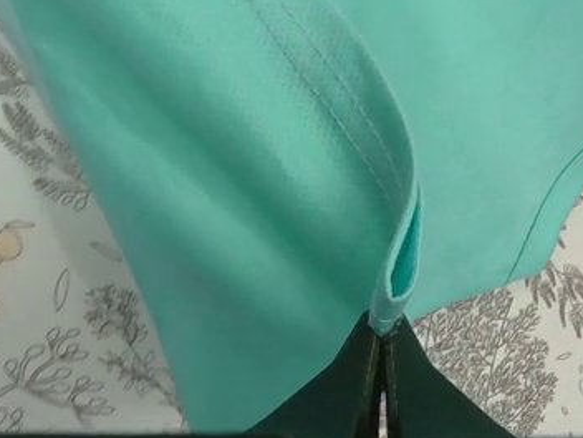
> Which has more distance from the camera: the spot at pixel (348, 131) or the spot at pixel (33, 375)?
A. the spot at pixel (348, 131)
B. the spot at pixel (33, 375)
B.
> Camera-to-spot at pixel (487, 259) range?
A. 12 centimeters
B. 3 centimeters
C. 6 centimeters
D. 25 centimeters
D.
> What depth would a depth sensor at the camera report for the spot at pixel (577, 50)?
A. 25 centimeters
B. 79 centimeters
C. 45 centimeters
A.
> For the log: distance between the spot at pixel (577, 50) and the spot at pixel (348, 131)?
A. 4 centimeters
B. 12 centimeters
C. 23 centimeters
D. 7 centimeters
B.
> What's the camera depth reading for the spot at pixel (502, 2)?
A. 24 centimeters
B. 48 centimeters
C. 97 centimeters
A.
